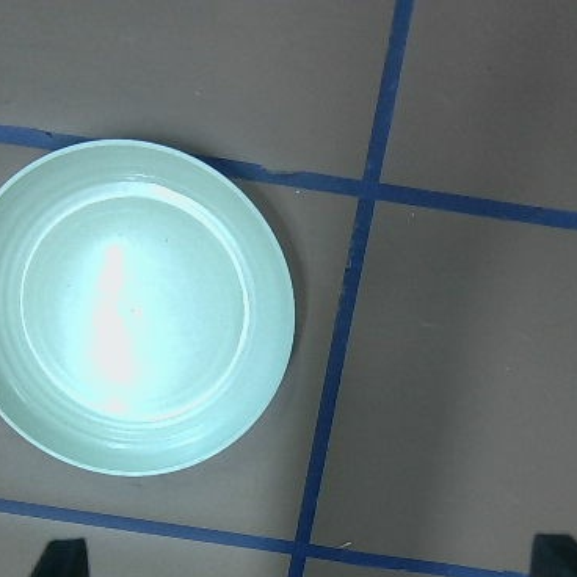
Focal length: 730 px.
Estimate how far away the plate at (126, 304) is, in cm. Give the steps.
Actual size ≈ 19.7 cm
Edge pixels: (125, 140), (125, 474)
Size in pixels = 474 − 140 = 334 px
Distance from the camera = focal length × actual size ÷ size in pixels = 730 × 19.7 ÷ 334 = 43.1 cm
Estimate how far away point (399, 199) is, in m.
0.43
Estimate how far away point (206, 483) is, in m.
0.48
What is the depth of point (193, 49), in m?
0.41
